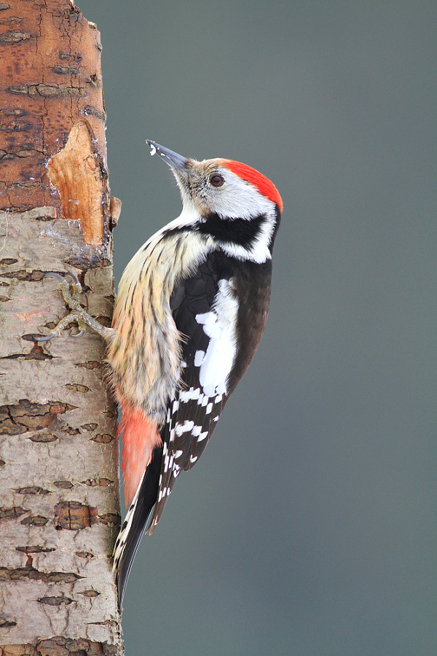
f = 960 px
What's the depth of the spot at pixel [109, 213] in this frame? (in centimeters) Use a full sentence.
In this image, the depth of the spot at pixel [109, 213] is roughly 38.5 centimeters.
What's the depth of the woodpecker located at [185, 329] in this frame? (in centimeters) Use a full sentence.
In this image, the depth of the woodpecker located at [185, 329] is roughly 38.9 centimeters.
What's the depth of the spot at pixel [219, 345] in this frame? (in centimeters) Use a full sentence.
In this image, the depth of the spot at pixel [219, 345] is roughly 39.6 centimeters.
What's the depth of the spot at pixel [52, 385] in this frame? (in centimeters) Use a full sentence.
In this image, the depth of the spot at pixel [52, 385] is roughly 34.5 centimeters.
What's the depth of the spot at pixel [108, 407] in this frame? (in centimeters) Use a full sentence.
In this image, the depth of the spot at pixel [108, 407] is roughly 36.1 centimeters.
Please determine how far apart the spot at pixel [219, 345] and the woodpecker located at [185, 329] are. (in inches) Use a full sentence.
Going straight from the spot at pixel [219, 345] to the woodpecker located at [185, 329] covers 0.7 inches.
